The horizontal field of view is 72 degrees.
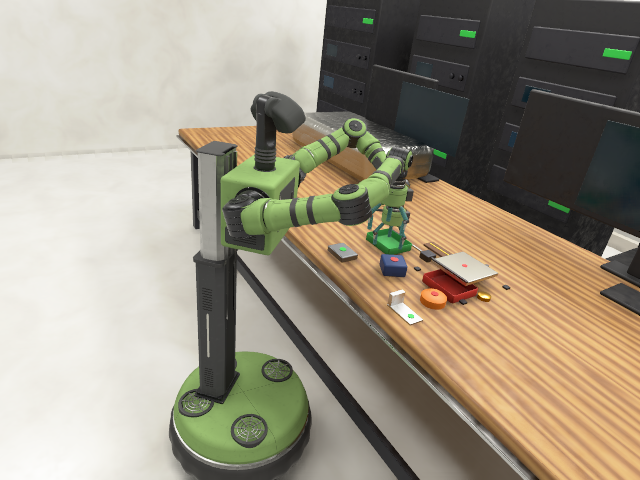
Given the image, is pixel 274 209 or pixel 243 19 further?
pixel 243 19

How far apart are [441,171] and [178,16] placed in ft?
10.75

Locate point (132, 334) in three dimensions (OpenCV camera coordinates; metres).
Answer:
(-1.013, 0.511, 2.392)

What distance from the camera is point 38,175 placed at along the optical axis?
164.24 inches

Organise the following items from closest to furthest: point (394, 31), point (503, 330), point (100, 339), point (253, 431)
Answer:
point (503, 330)
point (253, 431)
point (100, 339)
point (394, 31)

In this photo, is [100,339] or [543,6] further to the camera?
[543,6]

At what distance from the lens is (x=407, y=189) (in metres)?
1.33

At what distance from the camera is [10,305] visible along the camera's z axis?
250.0 centimetres

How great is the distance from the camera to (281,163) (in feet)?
4.64

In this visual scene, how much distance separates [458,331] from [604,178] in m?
1.03

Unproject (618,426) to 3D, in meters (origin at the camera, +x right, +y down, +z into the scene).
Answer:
(0.772, 0.482, 1.144)

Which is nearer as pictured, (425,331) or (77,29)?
(425,331)

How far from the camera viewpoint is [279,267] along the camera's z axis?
3.15 m

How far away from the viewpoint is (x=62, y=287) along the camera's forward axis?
2.69 m

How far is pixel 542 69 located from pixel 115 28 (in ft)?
13.09

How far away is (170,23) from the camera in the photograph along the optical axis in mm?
4683

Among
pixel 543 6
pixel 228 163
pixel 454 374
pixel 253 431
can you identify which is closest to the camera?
pixel 454 374

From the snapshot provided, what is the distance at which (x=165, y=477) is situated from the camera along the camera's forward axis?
1708 mm

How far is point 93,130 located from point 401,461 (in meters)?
4.59

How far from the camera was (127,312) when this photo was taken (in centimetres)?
254.9

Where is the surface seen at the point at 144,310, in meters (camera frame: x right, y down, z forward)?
(-1.023, 0.411, 2.580)

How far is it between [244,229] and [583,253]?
1.67 m

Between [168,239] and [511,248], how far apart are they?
241.7cm
